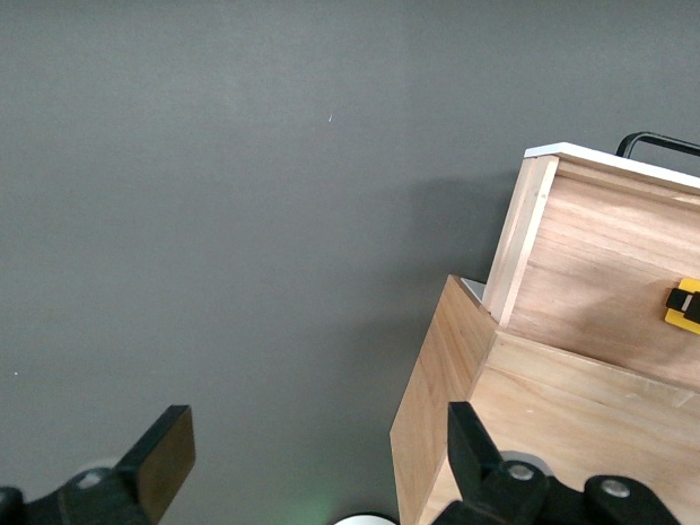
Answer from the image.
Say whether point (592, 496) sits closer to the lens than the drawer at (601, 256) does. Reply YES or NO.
YES
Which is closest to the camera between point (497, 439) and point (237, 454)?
point (497, 439)
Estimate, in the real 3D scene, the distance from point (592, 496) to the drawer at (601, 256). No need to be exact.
41 cm
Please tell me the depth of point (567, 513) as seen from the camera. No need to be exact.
10 cm
